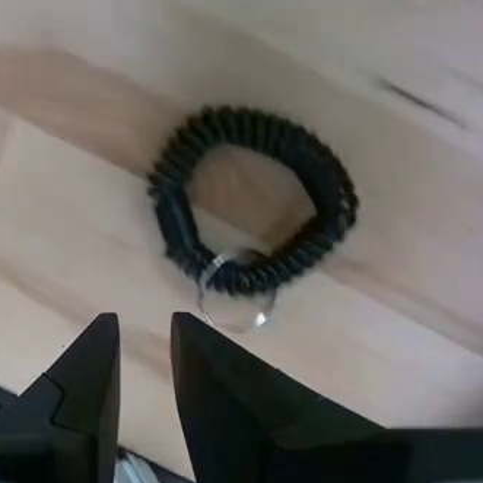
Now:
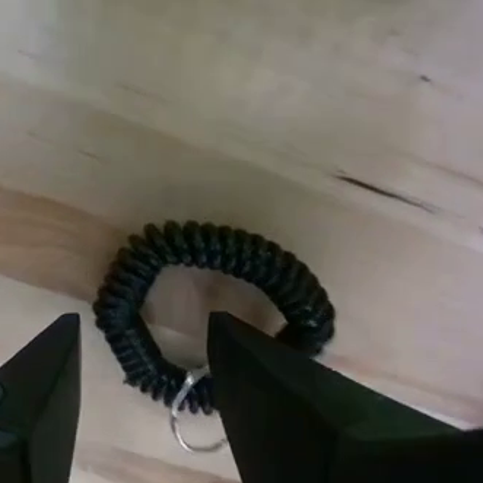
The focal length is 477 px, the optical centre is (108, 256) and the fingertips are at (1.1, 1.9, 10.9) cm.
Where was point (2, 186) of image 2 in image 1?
[87, 60]
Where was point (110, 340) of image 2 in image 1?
[156, 211]
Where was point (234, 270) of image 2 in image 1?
[274, 154]
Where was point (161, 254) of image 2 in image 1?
[213, 132]
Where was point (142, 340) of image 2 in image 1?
[183, 219]
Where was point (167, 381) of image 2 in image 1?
[199, 260]
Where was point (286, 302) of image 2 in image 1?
[316, 190]
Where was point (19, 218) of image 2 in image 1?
[96, 92]
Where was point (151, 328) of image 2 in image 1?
[192, 207]
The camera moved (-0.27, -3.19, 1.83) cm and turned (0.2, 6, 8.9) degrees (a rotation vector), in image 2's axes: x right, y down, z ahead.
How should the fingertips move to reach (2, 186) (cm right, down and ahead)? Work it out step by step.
In image 1: (87, 60)
Lens distortion: small
Corrected for the turn = (87, 60) rotated by (-0.2, -6, -8.9) degrees = (6, 69)
Shift in y = 69 - 186 = -117 px
Pixels from centre = 69 - 256 = -187 px
Depth = (focal length × move down - pixels from centre × move ahead) / shift = (477 × (-3.19) - (-187) × 1.83) / (-117) = (-1521.63 - (-342.21)) / (-117) = -1179.42 / (-117) = 10.1 cm
Right of the camera = (x - centre x) × depth / focal length = (2 - 108) × 10.1 / 477 = -2.2 cm
Down from the camera = (y - centre y) × depth / focal length = (186 - 256) × 10.1 / 477 = -1.5 cm
From the fingertips = (right, down, depth) - fingertips = (-2.2, -1.5, 10.1) - (1.1, 1.9, 10.9) = (-3.3, -3.4, -0.8) cm
Between the fingers? no
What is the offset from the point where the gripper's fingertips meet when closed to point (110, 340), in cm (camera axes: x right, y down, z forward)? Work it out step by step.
In image 1: (156, 211)
Lens distortion: small
Corrected for the turn = (156, 211) rotated by (-0.2, -6, -8.9) degrees = (99, 210)
Shift in y = 210 - 340 = -130 px
Pixels from centre = 210 - 256 = -46 px
Depth = (focal length × move down - pixels from centre × move ahead) / shift = (477 × (-3.19) - (-46) × 1.83) / (-130) = (-1521.63 - (-84.18)) / (-130) = -1437.45 / (-130) = 11.1 cm
Right of the camera = (x - centre x) × depth / focal length = (110 - 108) × 11.1 / 477 = 0.0 cm
Down from the camera = (y - centre y) × depth / focal length = (340 - 256) × 11.1 / 477 = 2.0 cm
From the fingertips = (right, down, depth) - fingertips = (0.0, 2.0, 11.1) - (1.1, 1.9, 10.9) = (-1.1, 0.1, 0.2) cm
Between the fingers? yes
